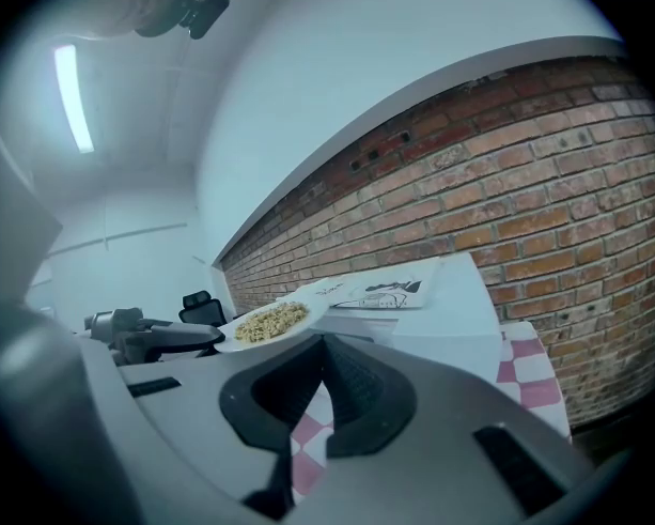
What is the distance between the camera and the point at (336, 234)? 653 mm
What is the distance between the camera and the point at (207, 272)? 2061 mm
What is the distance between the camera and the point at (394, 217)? 484 mm
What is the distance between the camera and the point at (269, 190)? 664 mm
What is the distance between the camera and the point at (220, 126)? 957 mm
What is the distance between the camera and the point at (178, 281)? 1761 mm
